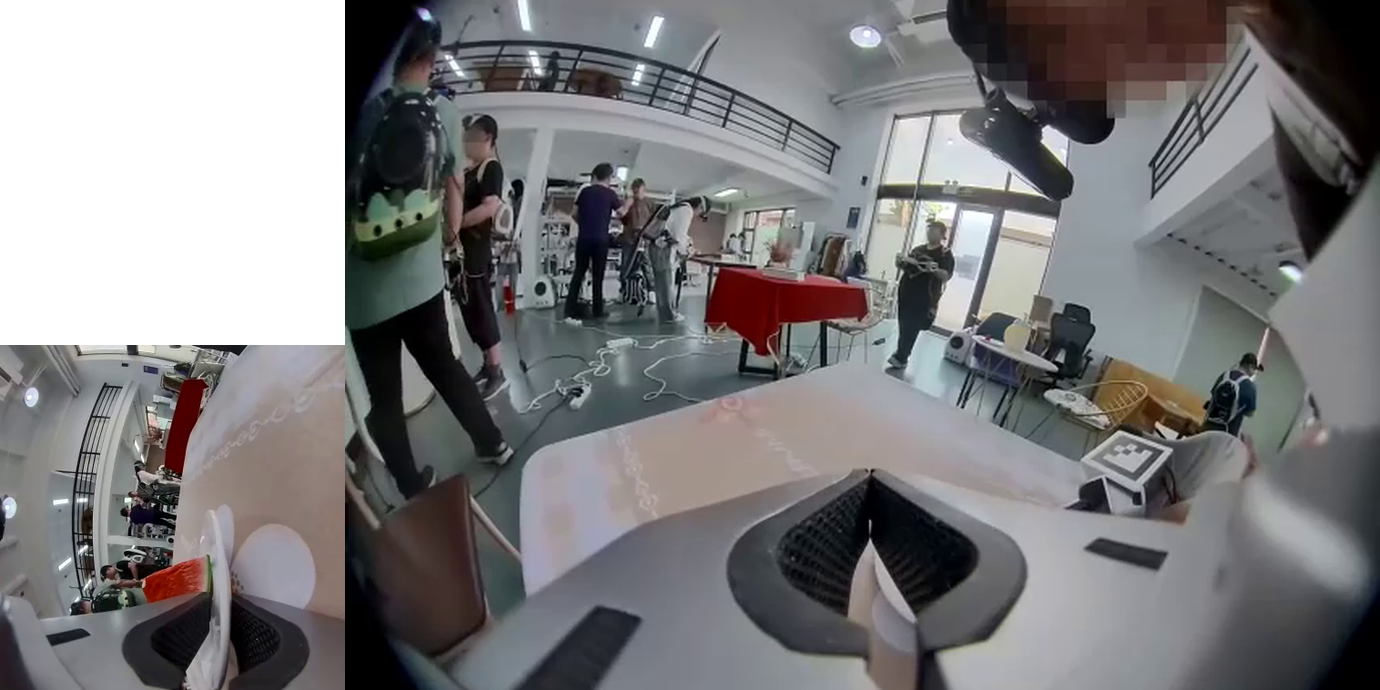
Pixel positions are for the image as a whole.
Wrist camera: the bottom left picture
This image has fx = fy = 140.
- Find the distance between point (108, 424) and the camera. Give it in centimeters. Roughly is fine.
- 417 cm
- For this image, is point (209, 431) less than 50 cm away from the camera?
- yes
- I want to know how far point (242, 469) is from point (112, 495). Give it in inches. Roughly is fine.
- 205 in
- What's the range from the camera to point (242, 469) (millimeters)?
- 110 mm
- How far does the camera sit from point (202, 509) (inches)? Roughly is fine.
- 8 in
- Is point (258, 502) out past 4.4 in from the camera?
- no
